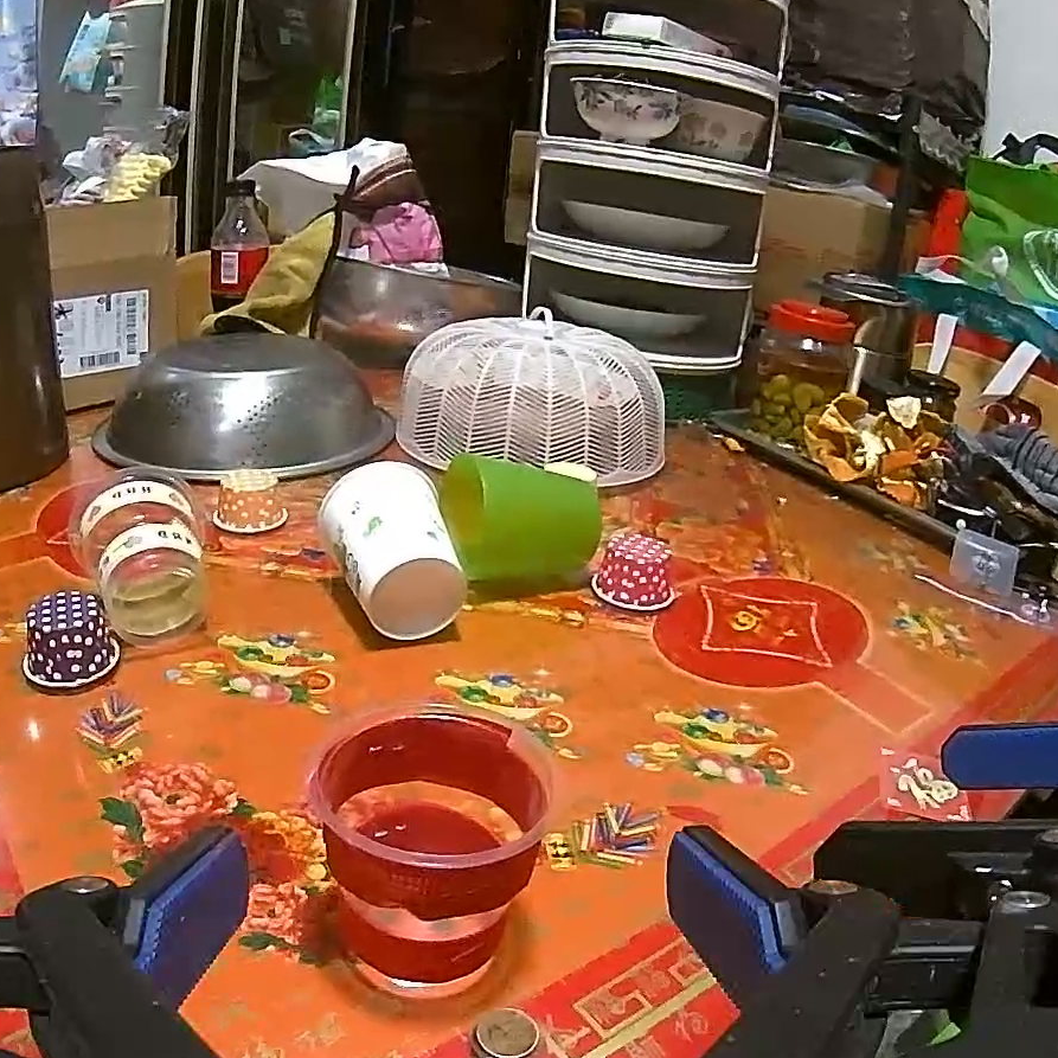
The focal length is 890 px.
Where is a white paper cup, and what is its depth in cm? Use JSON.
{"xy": [392, 546], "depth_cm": 42.5}
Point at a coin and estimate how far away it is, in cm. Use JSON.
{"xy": [505, 1038], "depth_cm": 25.2}
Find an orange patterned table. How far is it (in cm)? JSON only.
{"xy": [813, 748], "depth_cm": 40.2}
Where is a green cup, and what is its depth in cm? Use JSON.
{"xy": [523, 517], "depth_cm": 47.3}
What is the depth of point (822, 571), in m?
0.57
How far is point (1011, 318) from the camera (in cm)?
92.3
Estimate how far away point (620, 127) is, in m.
0.68
